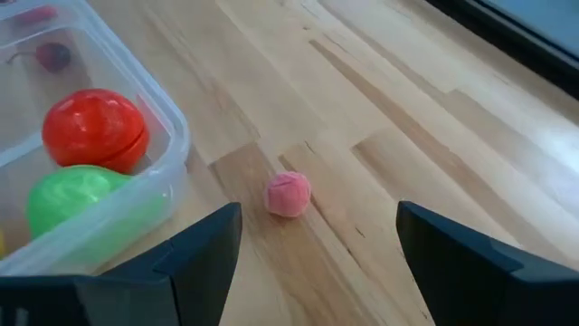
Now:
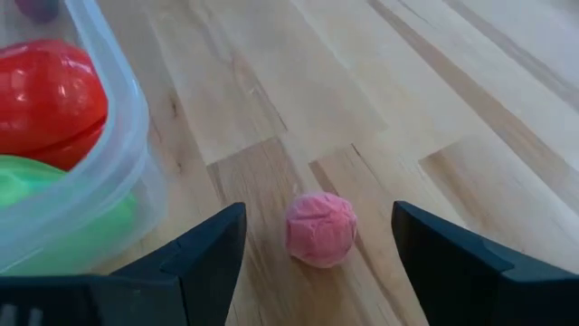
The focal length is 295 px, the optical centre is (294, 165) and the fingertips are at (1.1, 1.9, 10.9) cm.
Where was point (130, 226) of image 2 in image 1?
[160, 212]
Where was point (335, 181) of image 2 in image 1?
[295, 166]
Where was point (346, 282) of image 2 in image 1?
[307, 224]
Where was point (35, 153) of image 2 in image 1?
[100, 162]
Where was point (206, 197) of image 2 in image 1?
[209, 187]
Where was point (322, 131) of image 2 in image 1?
[284, 134]
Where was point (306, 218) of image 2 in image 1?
[279, 185]
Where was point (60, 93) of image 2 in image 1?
[111, 124]
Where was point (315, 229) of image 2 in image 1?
[285, 191]
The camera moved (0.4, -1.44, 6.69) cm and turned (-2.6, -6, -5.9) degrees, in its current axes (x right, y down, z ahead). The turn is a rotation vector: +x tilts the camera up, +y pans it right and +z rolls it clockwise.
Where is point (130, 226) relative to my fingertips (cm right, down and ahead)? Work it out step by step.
Match in image 1: (160, 212)
Lens distortion: small
With the camera's turn undone = (160, 212) rotated by (2.6, 6, 5.9) degrees = (193, 185)
Parallax in x = 193 − 130 = 63 px
Pixels from centre = 193 − 294 = -101 px
Depth = (focal length × move right − pixels from centre × move ahead) / parallax = (295 × 0.4 − (-101) × 6.69) / 63 = (118 − (-675.69)) / 63 = 793.69 / 63 = 12.6 cm
Right of the camera = (x − centre x) × depth / focal length = (130 − 294) × 12.6 / 295 = -7.0 cm
Down from the camera = (y − centre y) × depth / focal length = (226 − 165) × 12.6 / 295 = 2.6 cm
Offset = (right, down, depth) − fingertips = (-7.0, 2.6, 12.6) − (1.1, 1.9, 10.9) = (-8.1, 0.7, 1.7) cm
Between the fingers? no
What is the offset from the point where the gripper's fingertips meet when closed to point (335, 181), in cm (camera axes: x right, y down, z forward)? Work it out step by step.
Match in image 1: (295, 166)
Lens distortion: small
With the camera's turn undone = (295, 166) rotated by (2.6, 6, 5.9) degrees = (327, 154)
Parallax in y = 154 − 181 = -27 px
Pixels from centre = 154 − 165 = -11 px
Depth = (focal length × move down − pixels from centre × move ahead) / parallax = (295 × (-1.44) − (-11) × 6.69) / (-27) = (-424.8 − (-73.59)) / (-27) = -351.21 / (-27) = 13.0 cm
Right of the camera = (x − centre x) × depth / focal length = (335 − 294) × 13.0 / 295 = 1.8 cm
Down from the camera = (y − centre y) × depth / focal length = (181 − 165) × 13.0 / 295 = 0.7 cm
Offset = (right, down, depth) − fingertips = (1.8, 0.7, 13.0) − (1.1, 1.9, 10.9) = (0.7, -1.2, 2.1) cm
Between the fingers? no
